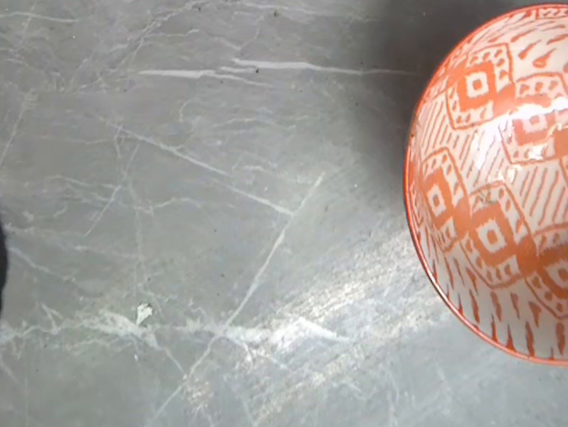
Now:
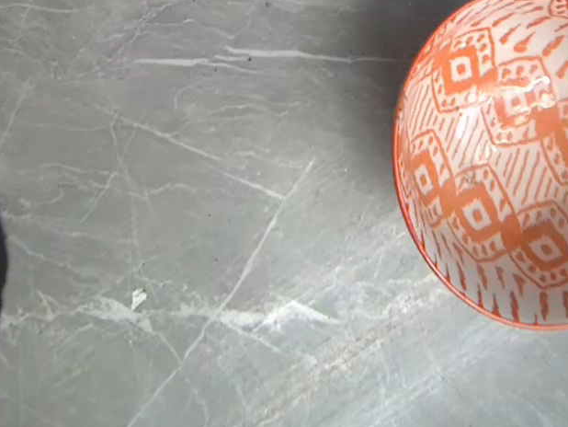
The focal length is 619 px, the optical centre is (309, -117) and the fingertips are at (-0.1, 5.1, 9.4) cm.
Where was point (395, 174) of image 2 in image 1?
[407, 197]
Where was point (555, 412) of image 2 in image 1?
out of view
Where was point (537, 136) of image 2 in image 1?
[555, 155]
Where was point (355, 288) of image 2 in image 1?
[364, 306]
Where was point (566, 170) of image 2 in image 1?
out of view
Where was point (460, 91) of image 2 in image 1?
[475, 107]
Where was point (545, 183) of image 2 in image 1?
[563, 204]
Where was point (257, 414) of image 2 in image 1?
out of view
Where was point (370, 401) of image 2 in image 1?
[379, 420]
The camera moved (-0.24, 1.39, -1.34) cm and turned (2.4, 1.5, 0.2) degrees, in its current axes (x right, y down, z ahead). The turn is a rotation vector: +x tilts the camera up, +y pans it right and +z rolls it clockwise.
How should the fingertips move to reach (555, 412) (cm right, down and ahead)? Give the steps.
Same point in image 1: out of view, so can't triangulate
Depth by eye ≈ 27.0 cm
Right of the camera ≈ 10.8 cm
Down from the camera ≈ 21.6 cm
Offset = (right, down, depth) - fingertips = (10.8, 21.6, 27.0) - (-0.1, 5.1, 9.4) = (10.9, 16.5, 17.6) cm
Between the fingers? no
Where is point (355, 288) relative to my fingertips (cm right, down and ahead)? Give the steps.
Same point in image 1: (364, 306)
Lens distortion: small
Corrected for the turn = (364, 306) rotated by (-2.4, -1.5, -0.2) degrees = (351, 344)
Disparity in y = 344 - 288 = 56 px
Pixels from centre = 344 - (-117) = 461 px
Depth = (focal length × move down - pixels from centre × move ahead) / disparity = (619 × 1.39 - 461 × (-1.34)) / 56 = (860.41 - (-617.74)) / 56 = 1478.15 / 56 = 26.4 cm
Right of the camera ≈ 2.0 cm
Down from the camera ≈ 16.2 cm
Offset = (right, down, depth) - fingertips = (2.0, 16.2, 26.4) - (-0.1, 5.1, 9.4) = (2.1, 11.1, 17.0) cm
Between the fingers? no
